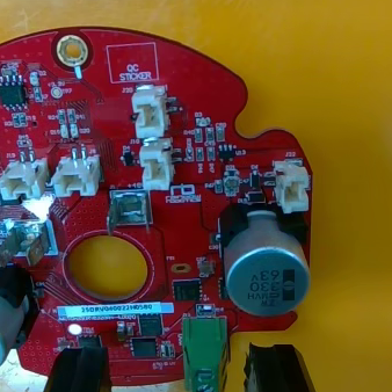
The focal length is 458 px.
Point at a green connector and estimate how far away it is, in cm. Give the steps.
Position in the image: (204, 363)
Endpoints: (184, 365), (226, 365)
Size in the image = 226 − 184 = 42 px
Real size ≈ 1.0 cm
Depth = focal length × real size / size in the image = 458 × 1.0 / 42 = 10.9 cm
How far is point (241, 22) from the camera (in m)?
0.10
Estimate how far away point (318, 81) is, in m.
0.10
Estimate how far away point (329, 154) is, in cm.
10.3
